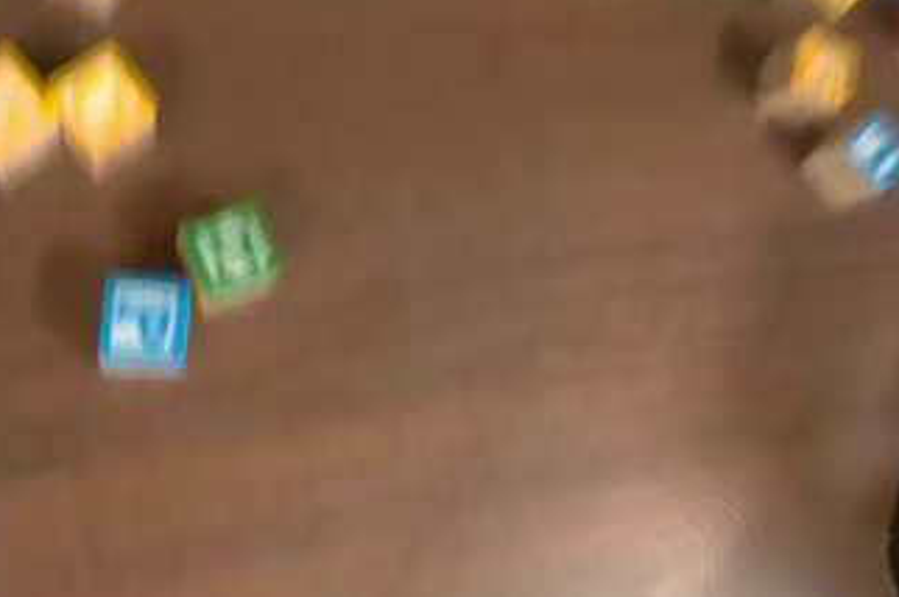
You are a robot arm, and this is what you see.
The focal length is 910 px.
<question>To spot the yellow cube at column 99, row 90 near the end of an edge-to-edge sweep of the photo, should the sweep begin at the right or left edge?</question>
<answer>right</answer>
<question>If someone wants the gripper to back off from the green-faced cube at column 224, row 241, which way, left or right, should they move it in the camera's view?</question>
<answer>right</answer>
